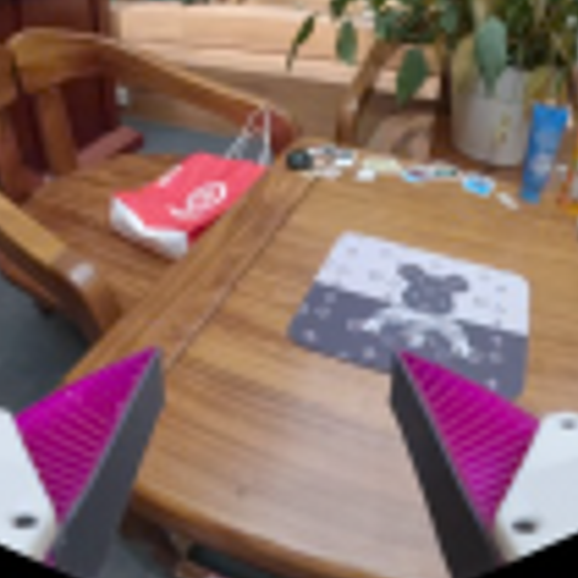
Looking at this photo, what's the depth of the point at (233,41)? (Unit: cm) Around 226.5 centimeters.
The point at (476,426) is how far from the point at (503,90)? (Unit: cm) Somewhere around 108.3 centimeters.
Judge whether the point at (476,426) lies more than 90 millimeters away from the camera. yes
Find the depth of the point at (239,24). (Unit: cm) Close to 220.7 centimeters.
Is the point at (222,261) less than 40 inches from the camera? yes
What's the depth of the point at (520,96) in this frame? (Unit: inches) It's 38.1 inches away.
